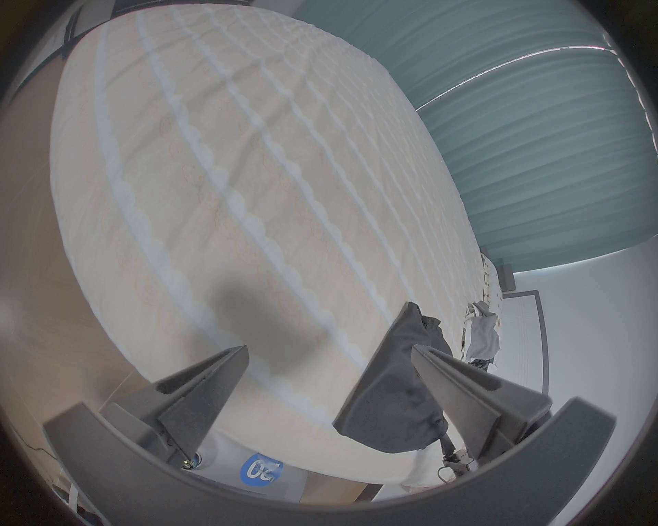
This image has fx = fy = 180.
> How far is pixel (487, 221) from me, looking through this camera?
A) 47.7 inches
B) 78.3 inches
A
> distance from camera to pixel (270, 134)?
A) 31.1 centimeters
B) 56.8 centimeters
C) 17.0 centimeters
C
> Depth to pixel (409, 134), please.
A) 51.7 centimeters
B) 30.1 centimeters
A
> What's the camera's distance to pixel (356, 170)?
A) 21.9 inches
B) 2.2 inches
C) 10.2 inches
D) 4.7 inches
C
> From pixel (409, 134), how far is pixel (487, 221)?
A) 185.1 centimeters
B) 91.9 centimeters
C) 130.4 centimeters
C
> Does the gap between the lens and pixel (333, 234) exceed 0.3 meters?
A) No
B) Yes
A
